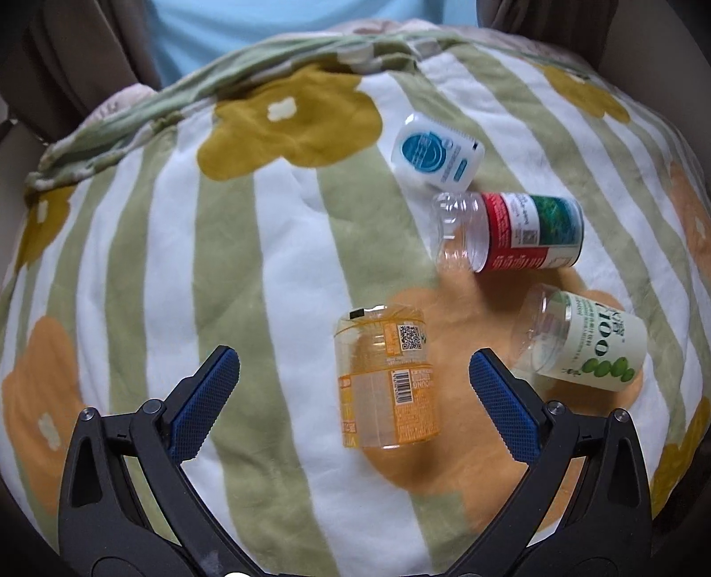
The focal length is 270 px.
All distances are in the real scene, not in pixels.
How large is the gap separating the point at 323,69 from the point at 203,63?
23.73 inches

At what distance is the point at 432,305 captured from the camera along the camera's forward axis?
199 millimetres

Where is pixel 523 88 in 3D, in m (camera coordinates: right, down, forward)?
(0.251, -0.276, 0.282)

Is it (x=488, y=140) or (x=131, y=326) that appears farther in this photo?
(x=488, y=140)

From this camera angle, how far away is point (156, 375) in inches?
7.21

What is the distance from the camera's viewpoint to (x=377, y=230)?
22.8cm

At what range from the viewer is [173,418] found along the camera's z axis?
62mm

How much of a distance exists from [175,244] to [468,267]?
27.0cm

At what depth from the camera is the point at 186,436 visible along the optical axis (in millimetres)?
63

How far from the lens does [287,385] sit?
18.0 centimetres

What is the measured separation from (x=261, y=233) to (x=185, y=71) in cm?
81.6

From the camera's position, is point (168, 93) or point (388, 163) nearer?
point (388, 163)

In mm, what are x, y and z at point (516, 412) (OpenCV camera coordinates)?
(51, 45, 68)

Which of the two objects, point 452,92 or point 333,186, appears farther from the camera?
point 452,92

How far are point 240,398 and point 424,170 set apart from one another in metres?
0.24

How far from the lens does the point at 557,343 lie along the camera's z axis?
0.13m

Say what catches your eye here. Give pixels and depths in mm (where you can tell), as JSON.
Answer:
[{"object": "striped flower blanket", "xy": [267, 249], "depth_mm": 227}, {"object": "clear orange-labelled cup", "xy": [387, 377]}]

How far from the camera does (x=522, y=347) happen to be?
166 millimetres
